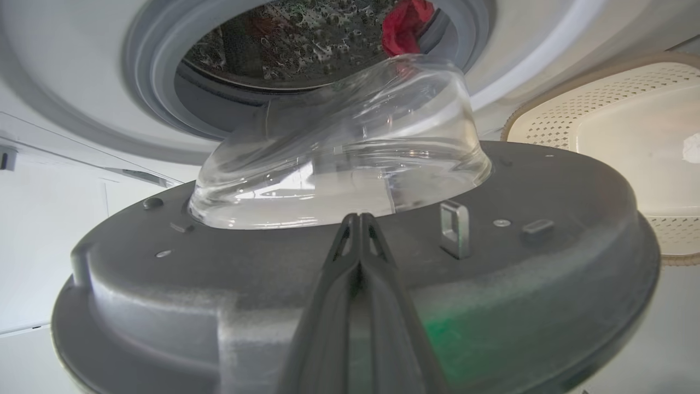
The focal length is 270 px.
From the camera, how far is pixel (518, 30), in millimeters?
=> 198 millimeters
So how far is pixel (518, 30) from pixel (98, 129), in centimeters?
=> 36.5 centimeters
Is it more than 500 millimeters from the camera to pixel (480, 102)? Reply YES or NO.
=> NO
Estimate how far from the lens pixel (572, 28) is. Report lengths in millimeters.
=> 199 millimeters
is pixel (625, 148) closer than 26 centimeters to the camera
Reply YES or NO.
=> NO
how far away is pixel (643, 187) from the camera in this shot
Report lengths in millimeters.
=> 365 millimeters
